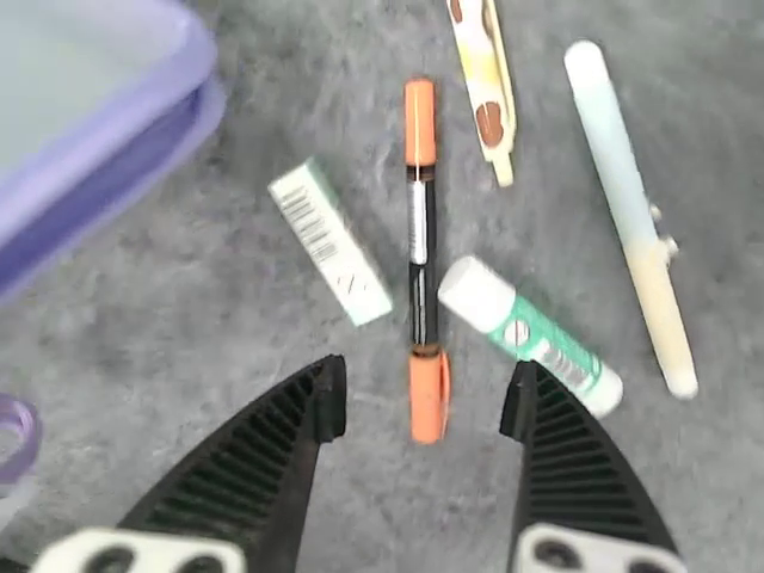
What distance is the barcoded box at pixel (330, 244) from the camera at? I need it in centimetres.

19.6

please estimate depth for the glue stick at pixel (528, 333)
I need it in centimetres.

20.8

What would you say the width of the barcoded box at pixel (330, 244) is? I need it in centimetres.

1.8

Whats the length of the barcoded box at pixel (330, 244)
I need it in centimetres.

6.2

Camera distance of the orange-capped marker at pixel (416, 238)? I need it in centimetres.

20.8

